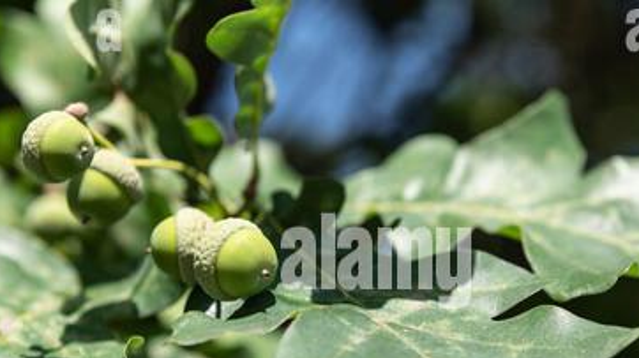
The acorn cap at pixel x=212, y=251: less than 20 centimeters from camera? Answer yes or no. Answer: no
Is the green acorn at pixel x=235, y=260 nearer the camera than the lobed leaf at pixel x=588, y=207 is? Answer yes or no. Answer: yes
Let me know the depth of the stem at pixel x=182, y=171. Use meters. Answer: 0.411 meters
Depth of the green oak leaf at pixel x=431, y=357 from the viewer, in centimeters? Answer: 33.7 centimeters
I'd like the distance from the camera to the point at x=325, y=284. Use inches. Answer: 14.7 inches
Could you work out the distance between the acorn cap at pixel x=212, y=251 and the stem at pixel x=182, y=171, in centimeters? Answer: 5.9 centimeters
